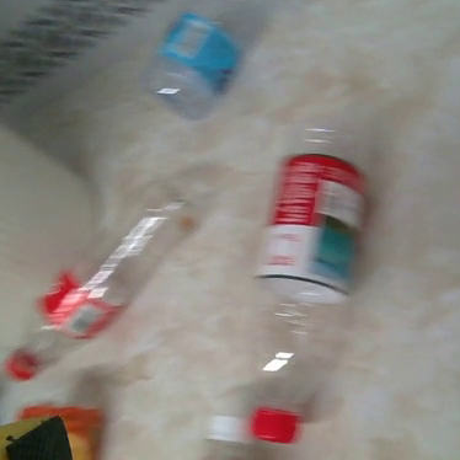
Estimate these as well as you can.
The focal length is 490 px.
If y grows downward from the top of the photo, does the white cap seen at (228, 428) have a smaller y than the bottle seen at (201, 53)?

No

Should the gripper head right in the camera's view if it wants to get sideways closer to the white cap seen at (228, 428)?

No

